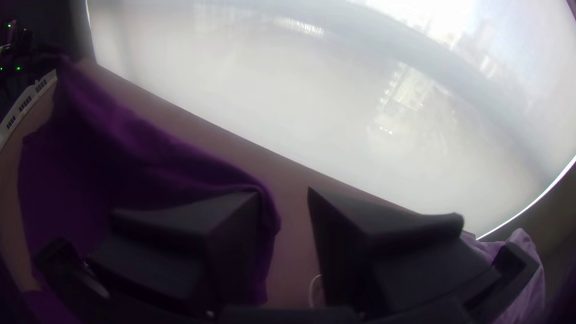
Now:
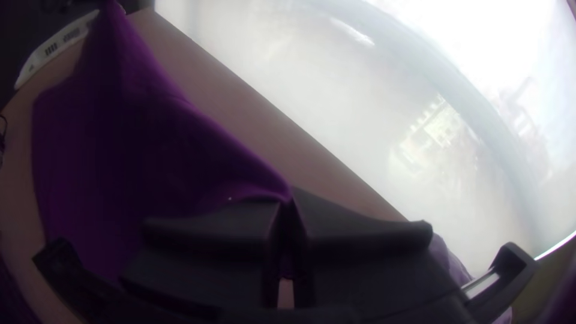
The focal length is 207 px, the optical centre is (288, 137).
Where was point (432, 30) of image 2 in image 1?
out of view
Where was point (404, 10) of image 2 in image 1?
out of view
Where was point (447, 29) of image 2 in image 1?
out of view
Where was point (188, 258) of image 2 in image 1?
on the gripper
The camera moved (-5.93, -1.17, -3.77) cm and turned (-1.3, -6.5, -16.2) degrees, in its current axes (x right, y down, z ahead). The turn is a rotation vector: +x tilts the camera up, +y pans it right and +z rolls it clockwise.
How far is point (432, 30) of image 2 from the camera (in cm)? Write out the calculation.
Match in image 1: out of view, so can't triangulate
Depth ≈ 23.3 cm
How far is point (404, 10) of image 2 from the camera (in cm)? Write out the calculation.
Match in image 1: out of view, so can't triangulate
Depth ≈ 24.7 cm
